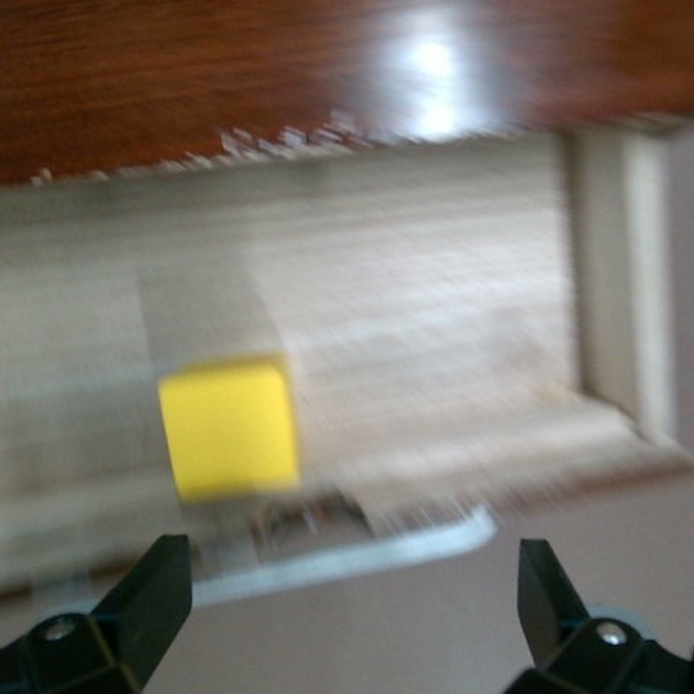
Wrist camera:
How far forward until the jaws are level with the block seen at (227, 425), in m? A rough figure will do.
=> About 0.06 meters along the axis.
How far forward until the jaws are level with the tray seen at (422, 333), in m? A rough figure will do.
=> About 0.12 meters along the axis.
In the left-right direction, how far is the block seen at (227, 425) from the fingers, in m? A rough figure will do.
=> It's 0.05 meters to the left.
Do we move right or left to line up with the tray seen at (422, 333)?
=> Right, no doubt.
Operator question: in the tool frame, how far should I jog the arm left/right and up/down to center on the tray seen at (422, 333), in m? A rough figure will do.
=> You'd move 0.02 meters to the right and 0.05 meters up.
